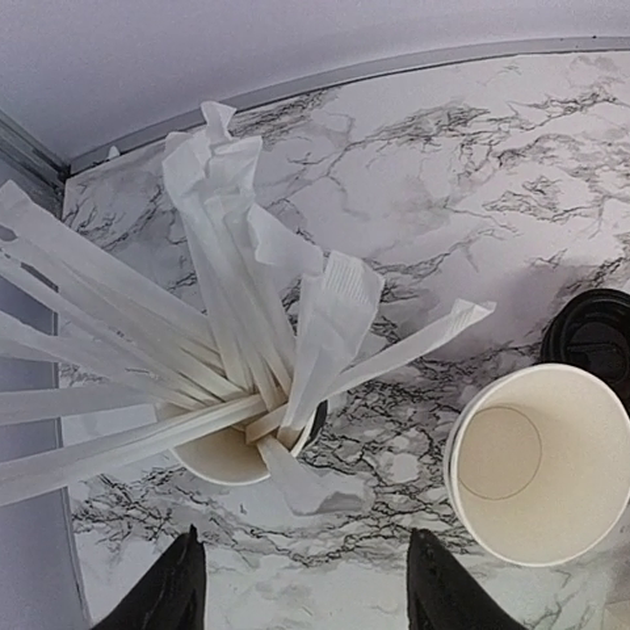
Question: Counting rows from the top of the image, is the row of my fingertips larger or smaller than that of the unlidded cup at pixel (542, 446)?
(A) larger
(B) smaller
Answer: A

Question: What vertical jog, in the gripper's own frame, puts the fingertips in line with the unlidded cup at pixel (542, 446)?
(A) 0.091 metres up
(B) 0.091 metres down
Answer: B

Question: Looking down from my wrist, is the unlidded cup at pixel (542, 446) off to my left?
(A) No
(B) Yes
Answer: A

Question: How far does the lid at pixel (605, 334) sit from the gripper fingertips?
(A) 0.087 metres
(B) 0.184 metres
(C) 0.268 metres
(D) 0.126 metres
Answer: C

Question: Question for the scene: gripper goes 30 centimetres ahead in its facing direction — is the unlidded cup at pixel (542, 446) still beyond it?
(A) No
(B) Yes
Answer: A

